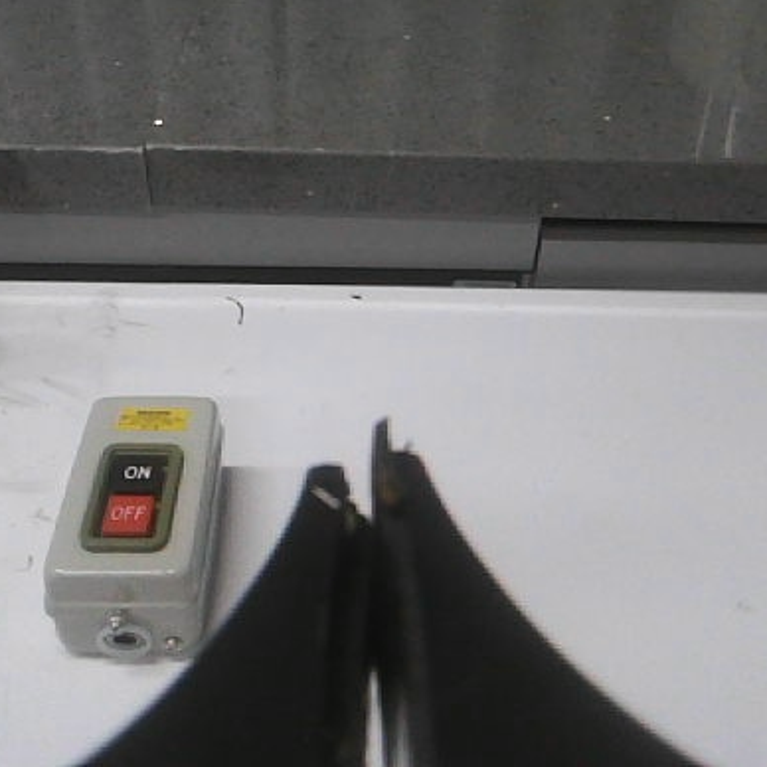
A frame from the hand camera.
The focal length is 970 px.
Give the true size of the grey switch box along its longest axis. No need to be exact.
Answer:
4 inches
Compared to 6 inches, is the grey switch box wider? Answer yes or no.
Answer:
no
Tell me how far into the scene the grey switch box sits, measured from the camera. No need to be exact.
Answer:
14 inches
